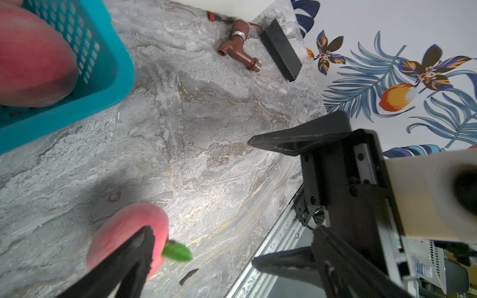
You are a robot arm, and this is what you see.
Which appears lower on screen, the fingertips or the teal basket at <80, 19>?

the fingertips

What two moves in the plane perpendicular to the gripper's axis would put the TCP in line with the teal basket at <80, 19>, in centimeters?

left: 14, up: 11

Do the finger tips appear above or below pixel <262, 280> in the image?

above

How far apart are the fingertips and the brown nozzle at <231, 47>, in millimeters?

332

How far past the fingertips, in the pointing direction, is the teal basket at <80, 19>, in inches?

5

